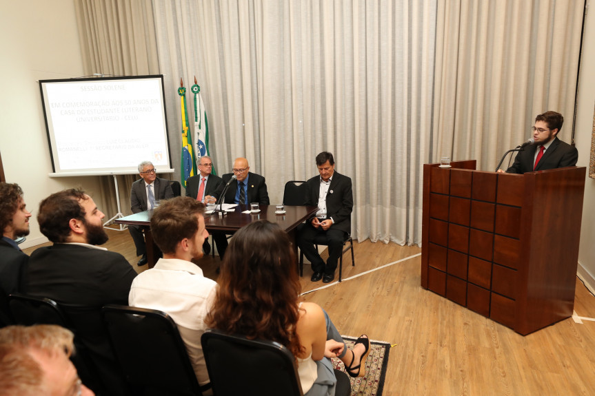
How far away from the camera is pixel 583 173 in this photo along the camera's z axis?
8.53 ft

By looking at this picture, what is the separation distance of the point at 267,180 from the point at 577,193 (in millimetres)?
3495

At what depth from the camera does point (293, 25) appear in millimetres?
4707

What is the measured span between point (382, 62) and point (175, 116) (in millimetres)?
3042

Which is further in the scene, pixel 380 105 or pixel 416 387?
pixel 380 105

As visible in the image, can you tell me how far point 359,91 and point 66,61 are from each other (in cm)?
436

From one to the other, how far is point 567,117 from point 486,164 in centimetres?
88

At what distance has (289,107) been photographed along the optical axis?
493 cm

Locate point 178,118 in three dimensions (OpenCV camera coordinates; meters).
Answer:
(-1.75, -1.17, 5.50)

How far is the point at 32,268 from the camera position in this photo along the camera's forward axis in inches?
61.7

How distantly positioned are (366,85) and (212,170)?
7.84ft

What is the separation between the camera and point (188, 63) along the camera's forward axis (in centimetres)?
526

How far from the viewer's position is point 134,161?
5.46 meters

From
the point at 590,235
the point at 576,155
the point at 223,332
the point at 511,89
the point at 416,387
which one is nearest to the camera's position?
the point at 223,332

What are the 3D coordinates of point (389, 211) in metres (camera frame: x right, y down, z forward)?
(1.15, 0.16, 4.70)

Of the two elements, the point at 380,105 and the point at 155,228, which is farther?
the point at 380,105

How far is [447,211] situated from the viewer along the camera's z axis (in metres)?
2.98

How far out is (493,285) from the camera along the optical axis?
2.67m

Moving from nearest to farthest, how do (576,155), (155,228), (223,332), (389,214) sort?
(223,332), (155,228), (576,155), (389,214)

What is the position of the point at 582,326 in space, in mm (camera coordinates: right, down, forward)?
(1996, 899, 2623)

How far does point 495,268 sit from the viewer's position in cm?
264

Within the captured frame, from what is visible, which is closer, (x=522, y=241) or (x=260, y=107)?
(x=522, y=241)

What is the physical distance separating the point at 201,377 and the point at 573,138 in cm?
424
